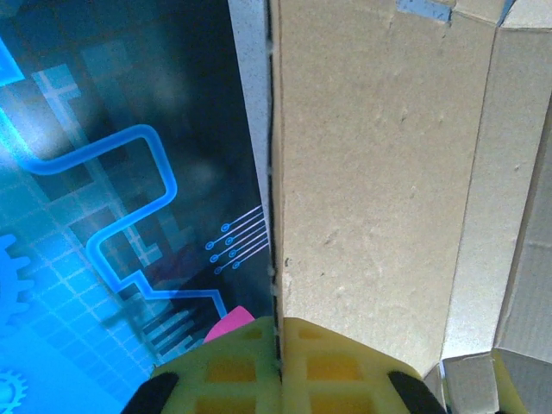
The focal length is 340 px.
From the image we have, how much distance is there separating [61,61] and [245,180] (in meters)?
0.32

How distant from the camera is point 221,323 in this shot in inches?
23.00

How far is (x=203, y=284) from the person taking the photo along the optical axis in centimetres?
65.3

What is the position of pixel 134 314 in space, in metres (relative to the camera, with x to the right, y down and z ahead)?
(-0.242, 0.176, 0.568)

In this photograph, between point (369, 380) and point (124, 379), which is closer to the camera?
point (369, 380)

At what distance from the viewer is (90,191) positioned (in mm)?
420

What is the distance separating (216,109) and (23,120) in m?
0.23

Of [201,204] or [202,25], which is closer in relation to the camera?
[202,25]

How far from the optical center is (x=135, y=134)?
42.4 centimetres

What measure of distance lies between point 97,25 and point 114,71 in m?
0.05

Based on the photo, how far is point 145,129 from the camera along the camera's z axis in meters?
0.43

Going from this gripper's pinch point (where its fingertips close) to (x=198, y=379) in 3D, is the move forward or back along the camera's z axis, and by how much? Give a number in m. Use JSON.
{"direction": "back", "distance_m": 0.030}

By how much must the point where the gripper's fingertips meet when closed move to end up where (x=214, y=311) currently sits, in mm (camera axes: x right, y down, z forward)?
(-135, 181, 625)

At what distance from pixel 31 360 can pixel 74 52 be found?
0.43 metres

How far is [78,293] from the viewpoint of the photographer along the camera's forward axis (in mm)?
479

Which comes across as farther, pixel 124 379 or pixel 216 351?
pixel 124 379

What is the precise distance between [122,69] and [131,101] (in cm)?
3.7

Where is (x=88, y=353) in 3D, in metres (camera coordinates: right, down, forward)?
(-0.307, 0.232, 0.543)

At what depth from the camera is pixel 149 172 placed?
464 mm

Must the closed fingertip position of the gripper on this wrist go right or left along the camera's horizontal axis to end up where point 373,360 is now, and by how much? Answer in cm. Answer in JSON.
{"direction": "right", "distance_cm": 1.8}

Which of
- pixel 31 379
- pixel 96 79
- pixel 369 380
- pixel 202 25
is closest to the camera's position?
pixel 369 380

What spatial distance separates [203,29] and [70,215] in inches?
11.22

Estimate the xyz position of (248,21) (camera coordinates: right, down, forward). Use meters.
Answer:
(-0.035, -0.231, 0.410)

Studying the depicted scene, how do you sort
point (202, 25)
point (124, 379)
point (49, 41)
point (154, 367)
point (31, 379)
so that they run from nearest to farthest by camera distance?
point (49, 41) → point (202, 25) → point (31, 379) → point (124, 379) → point (154, 367)

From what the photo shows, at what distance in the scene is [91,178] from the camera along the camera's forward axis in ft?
1.36

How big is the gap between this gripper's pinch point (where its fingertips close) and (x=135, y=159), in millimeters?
408

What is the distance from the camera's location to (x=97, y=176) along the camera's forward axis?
0.42 meters
